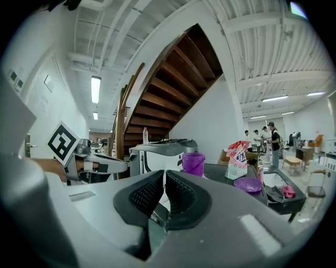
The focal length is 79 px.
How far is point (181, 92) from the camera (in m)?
1.500
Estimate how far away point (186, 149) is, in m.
1.342
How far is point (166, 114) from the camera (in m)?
1.795
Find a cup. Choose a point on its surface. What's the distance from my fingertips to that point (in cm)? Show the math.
Where the fingertips would meet: at (162, 169), depth ≈ 10.7 cm
Cup: at (192, 162), depth ≈ 47.1 cm
Ahead = object depth - fingertip depth = 47.1 - 10.7 = 36.4 cm
Right of the fingertips ≈ 17.2 cm
Down from the fingertips ≈ 14.2 cm
Straight-line distance = √(ahead² + right² + down²) = √(36.4² + 17.2² + 14.2²) = 42.7 cm
